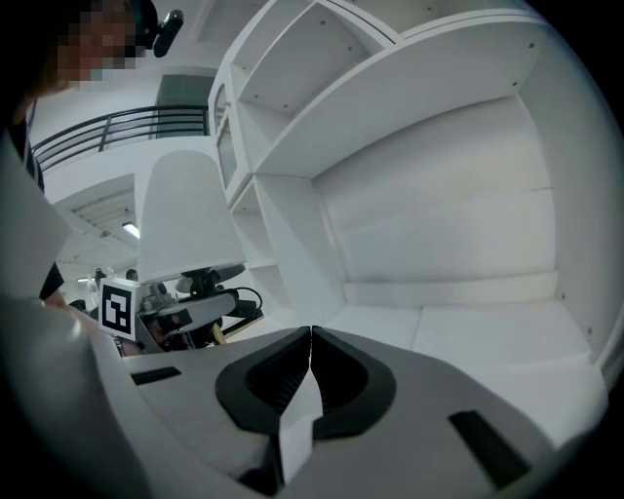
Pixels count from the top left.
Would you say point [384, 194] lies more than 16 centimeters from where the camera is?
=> yes
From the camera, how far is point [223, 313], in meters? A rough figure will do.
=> Looks like 0.17 meters.
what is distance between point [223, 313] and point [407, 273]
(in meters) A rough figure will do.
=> Around 0.47 meters, point to point.
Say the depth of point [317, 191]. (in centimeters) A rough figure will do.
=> 53 centimeters from the camera.
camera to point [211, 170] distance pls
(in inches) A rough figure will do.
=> Close to 8 inches.
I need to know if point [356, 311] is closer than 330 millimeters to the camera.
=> no
